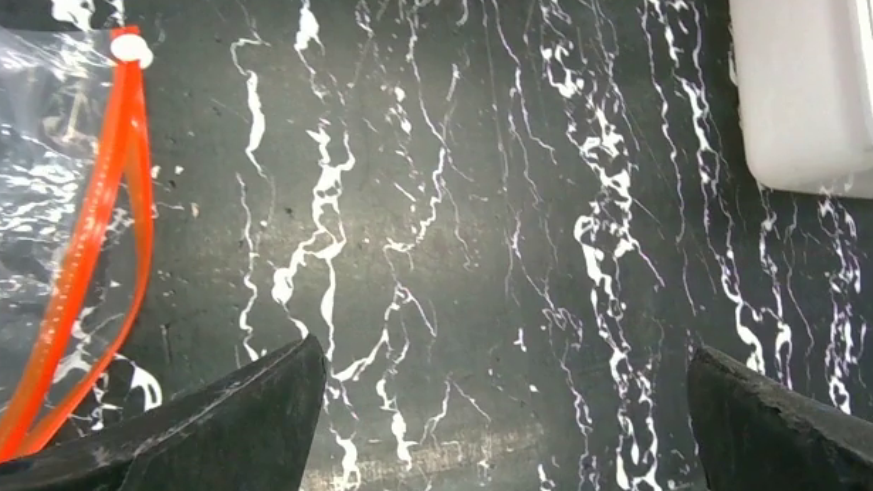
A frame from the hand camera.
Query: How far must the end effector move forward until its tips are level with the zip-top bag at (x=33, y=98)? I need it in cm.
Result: 19 cm
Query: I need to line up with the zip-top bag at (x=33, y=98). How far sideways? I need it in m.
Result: left: 0.25 m
